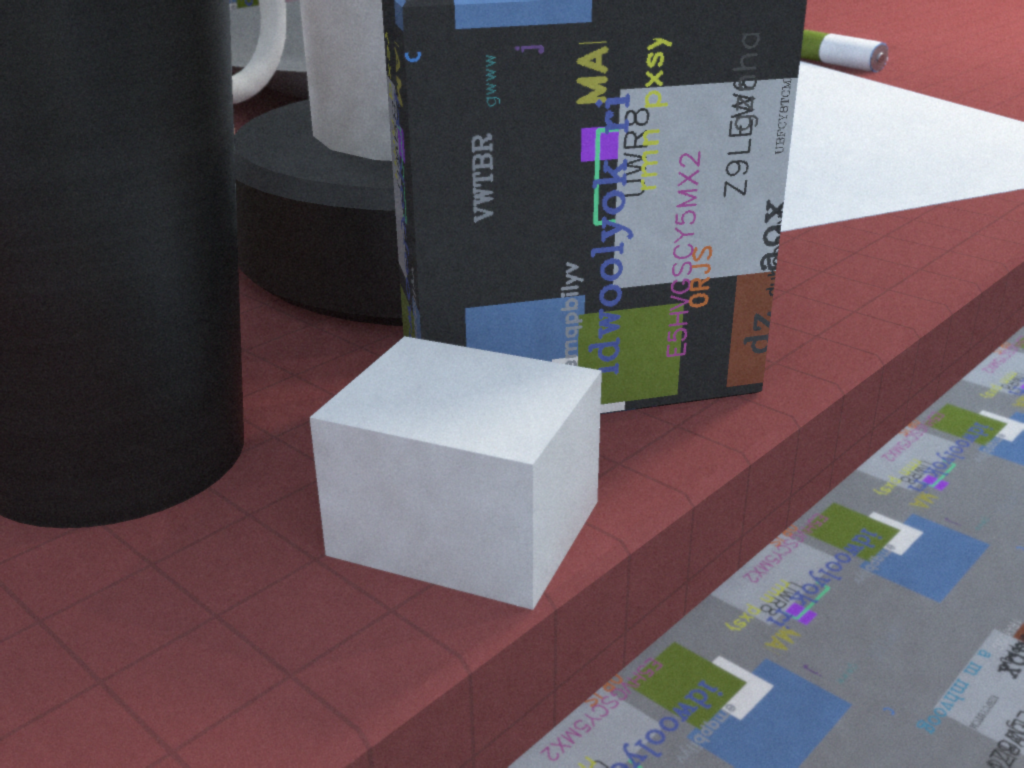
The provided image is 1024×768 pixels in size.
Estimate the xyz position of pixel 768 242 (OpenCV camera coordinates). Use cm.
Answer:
(5.1, -2.8, 20.7)

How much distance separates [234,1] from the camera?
0.594m

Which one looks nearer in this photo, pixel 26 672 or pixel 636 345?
pixel 26 672

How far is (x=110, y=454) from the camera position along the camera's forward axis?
0.177 meters

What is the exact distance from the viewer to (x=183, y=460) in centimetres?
18.6

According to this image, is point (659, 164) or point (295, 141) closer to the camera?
point (659, 164)

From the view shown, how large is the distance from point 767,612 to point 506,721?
119.9 cm

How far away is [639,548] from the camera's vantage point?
7.09 inches

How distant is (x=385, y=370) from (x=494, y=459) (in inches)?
1.33

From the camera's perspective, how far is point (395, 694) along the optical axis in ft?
0.482

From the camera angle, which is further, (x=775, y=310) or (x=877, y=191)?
(x=877, y=191)

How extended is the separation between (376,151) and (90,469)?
0.117 m

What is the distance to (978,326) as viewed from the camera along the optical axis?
0.285m

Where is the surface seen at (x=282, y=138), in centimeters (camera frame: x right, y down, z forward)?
(-6.2, -6.6, 28.1)

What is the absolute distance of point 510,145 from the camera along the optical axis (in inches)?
7.29

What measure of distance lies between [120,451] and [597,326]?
0.301 ft

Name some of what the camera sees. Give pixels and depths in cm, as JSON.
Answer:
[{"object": "battery", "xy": [844, 51], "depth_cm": 52.5}]

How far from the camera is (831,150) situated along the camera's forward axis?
1.291 feet
